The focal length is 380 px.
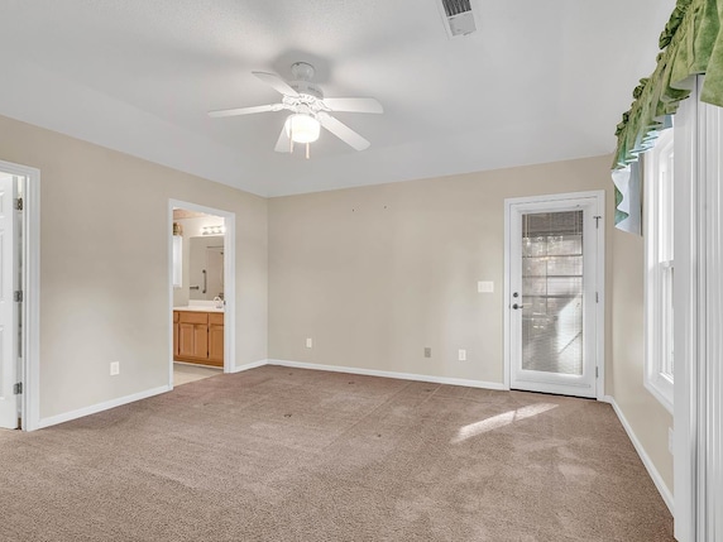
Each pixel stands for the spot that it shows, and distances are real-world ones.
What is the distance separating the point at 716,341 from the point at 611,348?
2796 millimetres

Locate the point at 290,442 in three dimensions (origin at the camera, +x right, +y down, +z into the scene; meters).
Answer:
(-0.55, 1.34, 2.93)

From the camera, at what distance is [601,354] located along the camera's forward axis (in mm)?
3851

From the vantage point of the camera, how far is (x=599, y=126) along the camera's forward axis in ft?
10.9

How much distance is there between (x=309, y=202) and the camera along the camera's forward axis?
5.46 metres

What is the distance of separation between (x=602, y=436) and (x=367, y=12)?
11.5ft

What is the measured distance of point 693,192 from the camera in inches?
58.8

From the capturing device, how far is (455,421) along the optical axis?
3.35 metres

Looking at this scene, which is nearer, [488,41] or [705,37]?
[705,37]

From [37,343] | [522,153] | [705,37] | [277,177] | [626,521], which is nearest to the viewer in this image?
[705,37]

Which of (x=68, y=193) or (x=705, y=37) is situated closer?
(x=705, y=37)

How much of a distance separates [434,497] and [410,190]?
3.51 m

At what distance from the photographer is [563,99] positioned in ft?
10.1

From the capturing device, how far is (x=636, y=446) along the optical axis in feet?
8.91

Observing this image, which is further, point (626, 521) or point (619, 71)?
point (619, 71)

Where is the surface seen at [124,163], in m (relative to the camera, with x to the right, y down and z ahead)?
(-2.38, -1.08, 3.86)

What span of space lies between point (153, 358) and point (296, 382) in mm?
1607

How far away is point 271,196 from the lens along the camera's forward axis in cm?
572

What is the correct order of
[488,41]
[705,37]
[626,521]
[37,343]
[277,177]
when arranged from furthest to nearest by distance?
1. [277,177]
2. [37,343]
3. [488,41]
4. [626,521]
5. [705,37]

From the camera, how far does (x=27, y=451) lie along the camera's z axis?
2.80 m

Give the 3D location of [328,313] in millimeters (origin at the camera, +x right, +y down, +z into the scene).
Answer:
(-466, 606, 5312)

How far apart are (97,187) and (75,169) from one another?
8.9 inches

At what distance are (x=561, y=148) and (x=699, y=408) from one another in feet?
10.1
